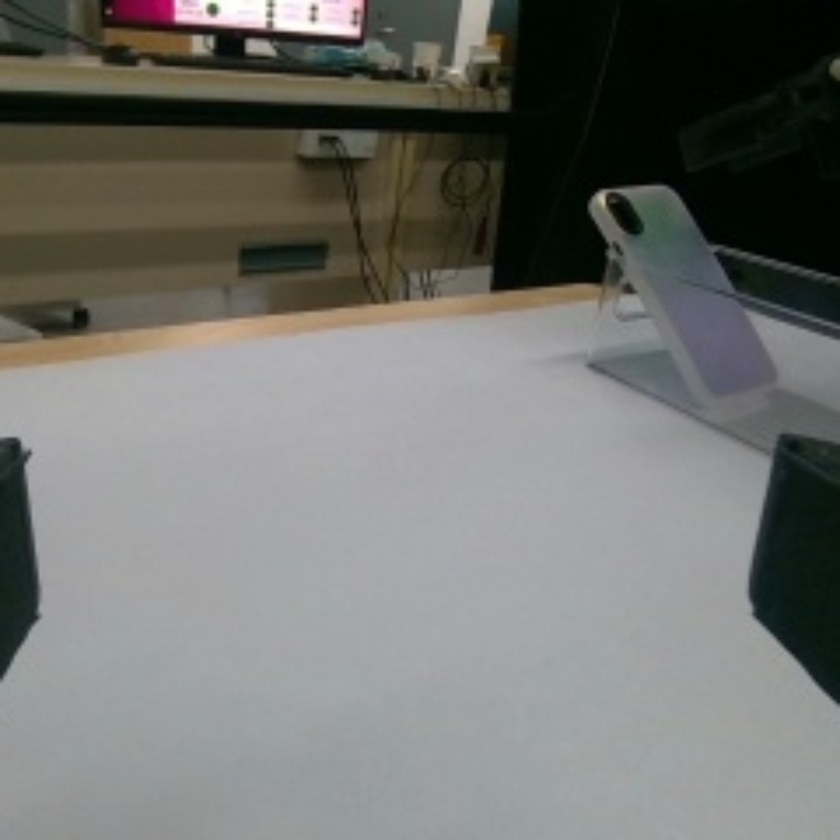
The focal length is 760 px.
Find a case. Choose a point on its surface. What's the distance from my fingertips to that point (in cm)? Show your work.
Where the fingertips would meet: pixel (373, 470), depth ≈ 11.4 cm
Case: pixel (687, 299), depth ≈ 43.7 cm
Forward = object depth − fingertip depth = 43.7 − 11.4 = 32.3 cm
Right of the fingertips ≈ 20.9 cm
Down from the fingertips ≈ -7.7 cm
Total distance = √(forward² + right² + down²) = √(32.3² + 20.9² + (-7.7)²) = 39.2 cm
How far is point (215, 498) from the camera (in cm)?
31.1
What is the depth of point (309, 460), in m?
0.347
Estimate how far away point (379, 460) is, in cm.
35.2
